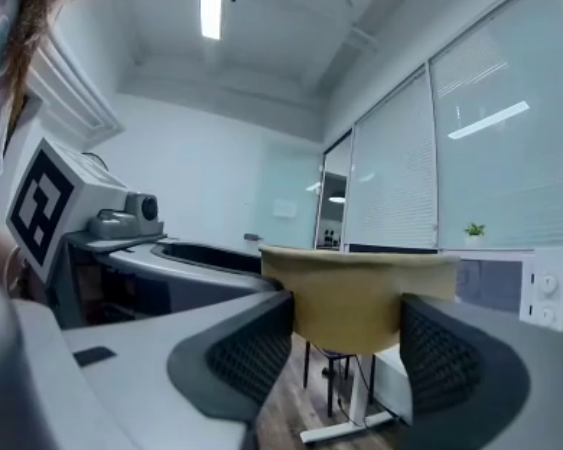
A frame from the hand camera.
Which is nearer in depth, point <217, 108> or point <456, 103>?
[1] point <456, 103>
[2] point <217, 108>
1
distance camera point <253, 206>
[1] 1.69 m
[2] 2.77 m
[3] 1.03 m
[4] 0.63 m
2
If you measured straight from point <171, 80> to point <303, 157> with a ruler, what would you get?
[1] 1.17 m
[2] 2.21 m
2
